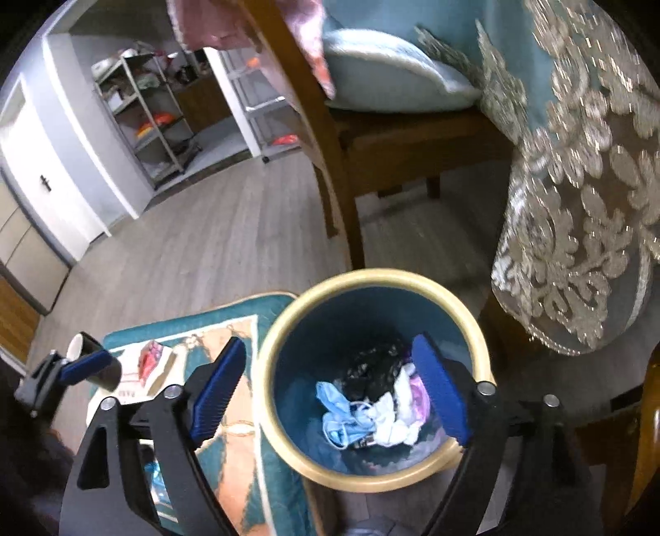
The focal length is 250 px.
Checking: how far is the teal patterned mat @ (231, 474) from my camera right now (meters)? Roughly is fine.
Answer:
0.22 m
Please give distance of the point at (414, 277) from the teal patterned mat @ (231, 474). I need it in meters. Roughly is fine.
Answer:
0.34 m
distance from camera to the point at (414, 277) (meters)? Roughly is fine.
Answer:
0.30 m
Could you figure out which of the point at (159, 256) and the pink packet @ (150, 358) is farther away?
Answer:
the point at (159, 256)
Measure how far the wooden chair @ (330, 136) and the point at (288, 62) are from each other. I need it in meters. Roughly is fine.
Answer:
0.10 m
